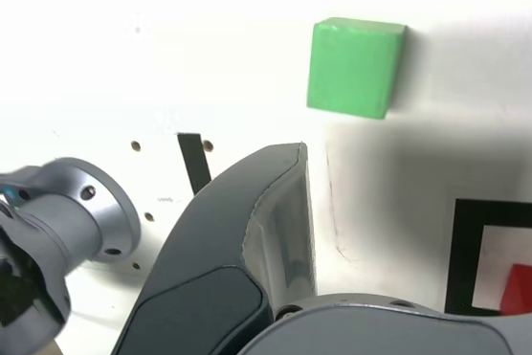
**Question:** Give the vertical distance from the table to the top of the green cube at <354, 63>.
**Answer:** 3.9 cm

